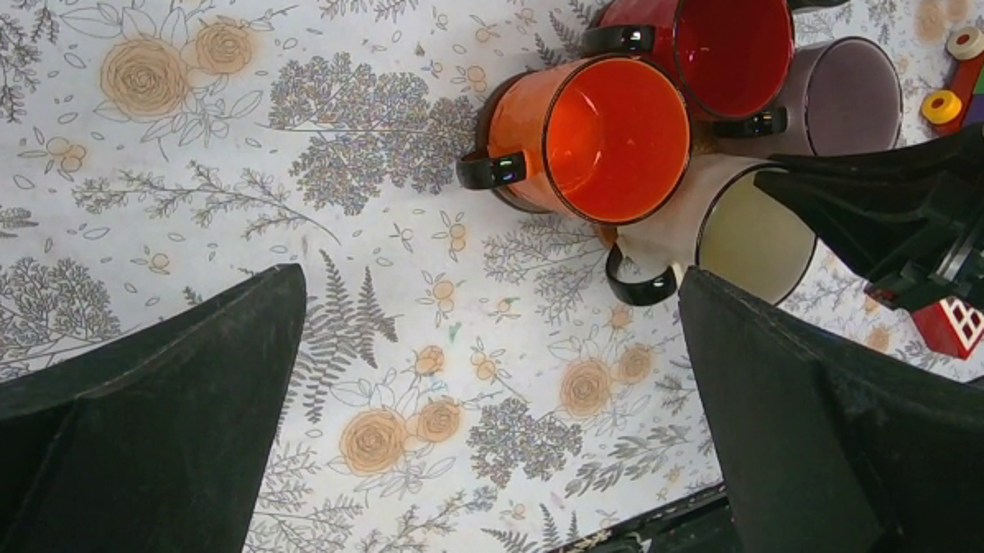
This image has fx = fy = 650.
Does forward motion of 20 inches put the gripper's fingertips on the near side of the point level with the red cup near column 714, row 25? Write 1 for yes and 0 for no.
=> 0
In the displayed image, does the red cup near column 714, row 25 lie down or up relative to the orange cup near column 586, row 135?
=> up
Looking at this image, if the gripper moves 4 inches forward, will the fingertips travel beyond the orange cup near column 586, row 135? Write 1 for yes and 0 for no.
=> 0
